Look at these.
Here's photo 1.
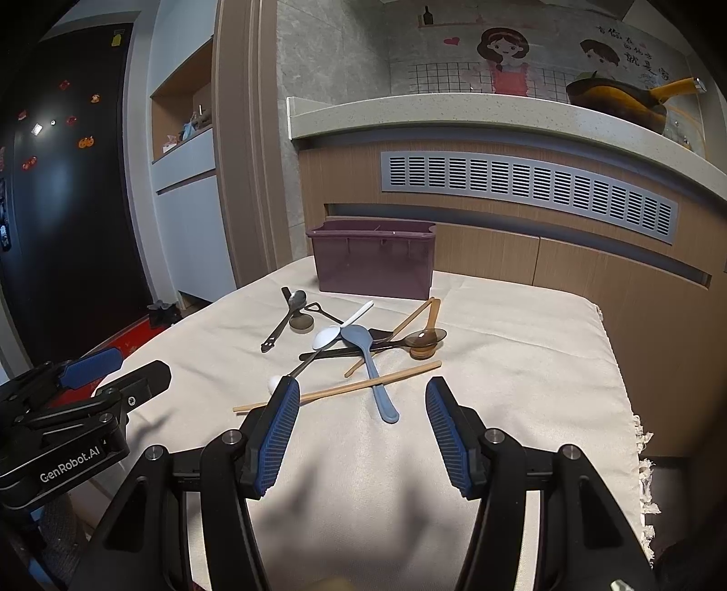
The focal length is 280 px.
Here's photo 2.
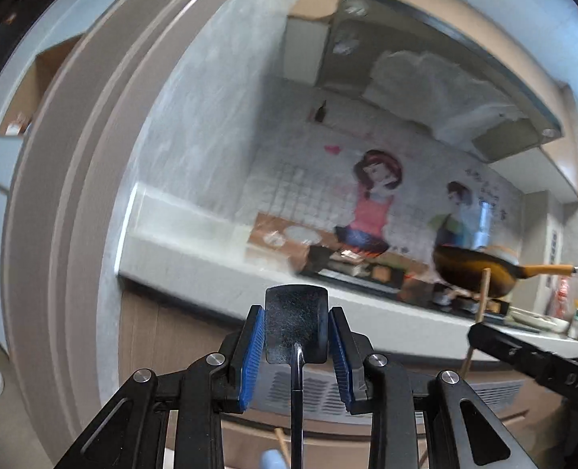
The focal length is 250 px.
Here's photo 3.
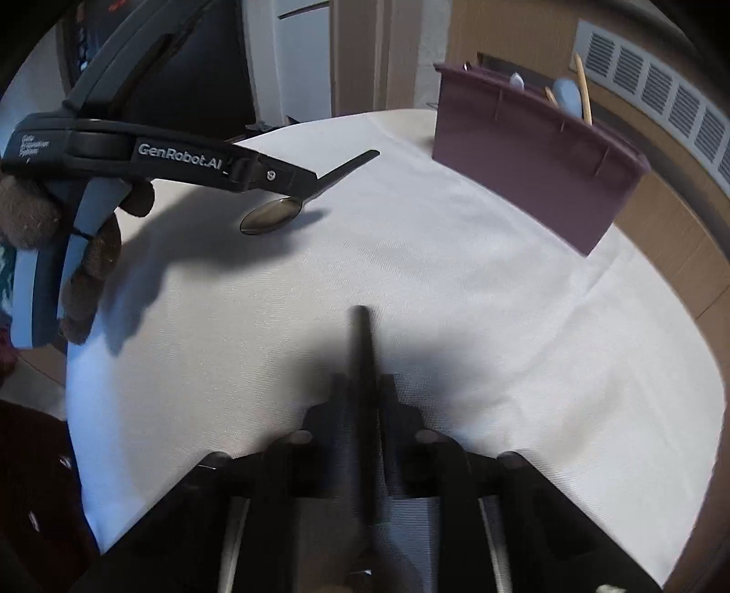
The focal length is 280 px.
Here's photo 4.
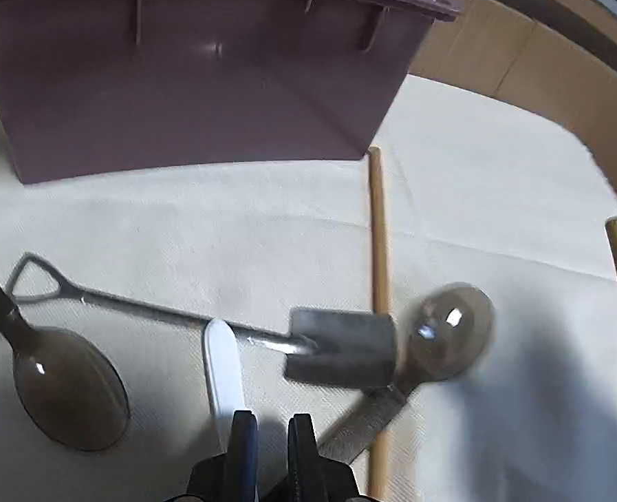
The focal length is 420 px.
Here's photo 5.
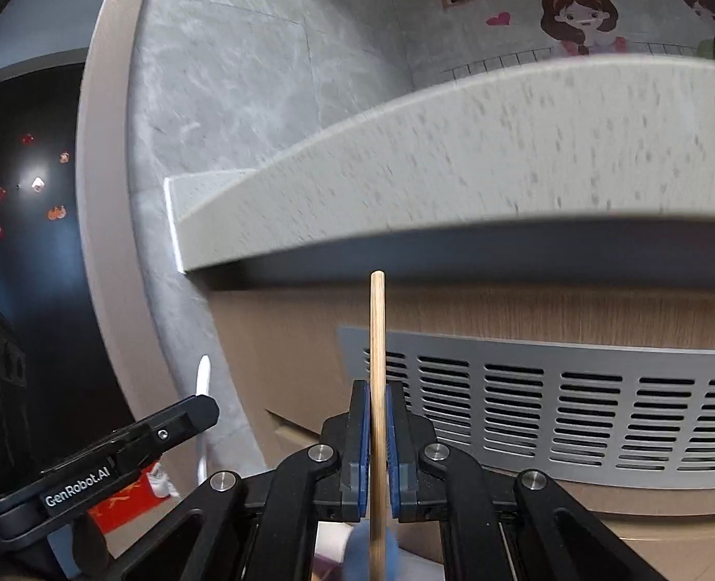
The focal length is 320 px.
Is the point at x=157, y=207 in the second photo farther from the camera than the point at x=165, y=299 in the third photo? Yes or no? yes
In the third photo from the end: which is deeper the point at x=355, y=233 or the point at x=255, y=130 the point at x=255, y=130
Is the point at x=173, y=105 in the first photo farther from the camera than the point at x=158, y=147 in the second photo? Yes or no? yes
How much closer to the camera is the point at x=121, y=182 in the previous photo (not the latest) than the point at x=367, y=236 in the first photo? 19.6 cm
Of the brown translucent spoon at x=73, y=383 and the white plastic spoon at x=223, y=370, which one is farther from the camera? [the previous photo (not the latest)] the white plastic spoon
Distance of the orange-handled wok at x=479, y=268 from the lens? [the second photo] ~47.9 cm
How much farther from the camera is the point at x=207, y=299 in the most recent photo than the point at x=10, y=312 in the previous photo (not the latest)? 19.9 cm
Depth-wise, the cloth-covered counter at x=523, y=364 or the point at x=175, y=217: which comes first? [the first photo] the cloth-covered counter at x=523, y=364
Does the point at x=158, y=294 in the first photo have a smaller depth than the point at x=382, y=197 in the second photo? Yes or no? no
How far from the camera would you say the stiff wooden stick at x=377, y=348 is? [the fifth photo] ~12.6 cm
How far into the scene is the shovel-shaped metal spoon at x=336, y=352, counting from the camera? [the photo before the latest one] ~15.1 cm
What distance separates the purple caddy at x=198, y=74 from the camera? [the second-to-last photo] ~14.9 cm
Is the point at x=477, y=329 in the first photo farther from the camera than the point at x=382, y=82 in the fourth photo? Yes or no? yes
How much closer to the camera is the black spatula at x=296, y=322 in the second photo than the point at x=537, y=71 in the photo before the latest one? 22.9 cm
